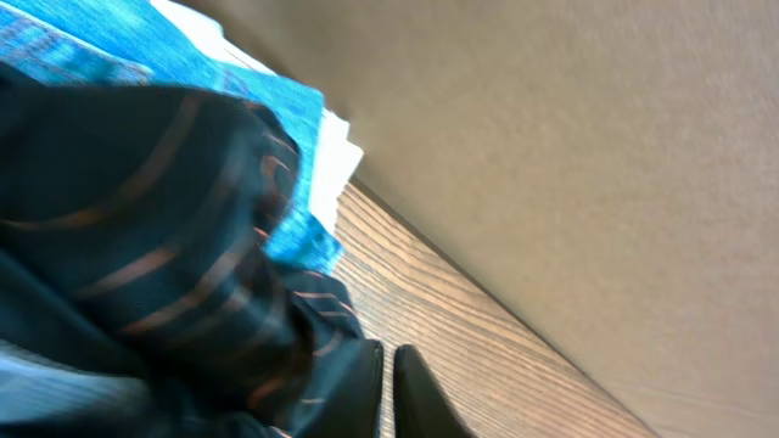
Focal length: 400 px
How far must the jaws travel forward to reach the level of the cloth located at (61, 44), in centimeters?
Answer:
7.4
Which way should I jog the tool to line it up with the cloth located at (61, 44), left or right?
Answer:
left
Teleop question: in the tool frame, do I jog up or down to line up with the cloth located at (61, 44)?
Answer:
up
